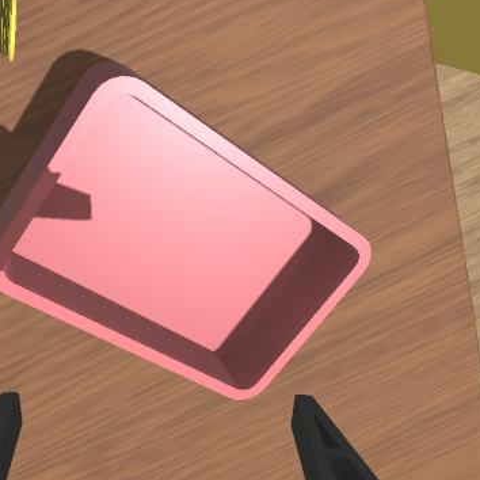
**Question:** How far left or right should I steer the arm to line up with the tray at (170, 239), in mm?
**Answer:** About 5 mm right, I think.

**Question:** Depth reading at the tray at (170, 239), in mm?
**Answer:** It's roughly 226 mm from the lens.

